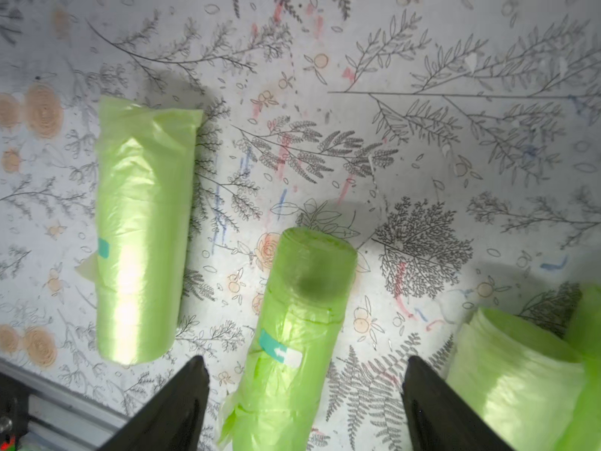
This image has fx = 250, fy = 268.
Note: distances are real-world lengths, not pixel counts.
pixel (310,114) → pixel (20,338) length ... 34.0 cm
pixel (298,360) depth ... 14.3 cm
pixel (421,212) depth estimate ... 16.1 cm
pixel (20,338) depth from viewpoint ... 25.3 cm
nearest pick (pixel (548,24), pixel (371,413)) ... Pixel (548,24)
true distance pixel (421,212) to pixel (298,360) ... 11.3 cm
